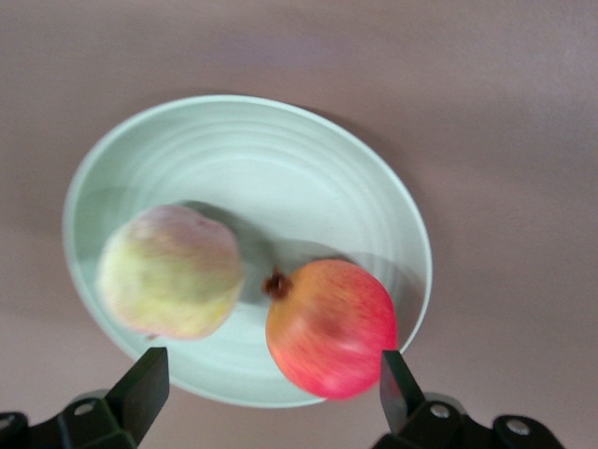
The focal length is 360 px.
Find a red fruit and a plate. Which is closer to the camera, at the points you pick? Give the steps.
Red fruit: pixel (331, 325), depth ≈ 18.8 cm
Plate: pixel (304, 194), depth ≈ 21.9 cm
Depths: 18.8 < 21.9
Answer: red fruit
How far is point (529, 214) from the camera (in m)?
0.215
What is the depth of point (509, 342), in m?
0.257
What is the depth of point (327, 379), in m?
0.192
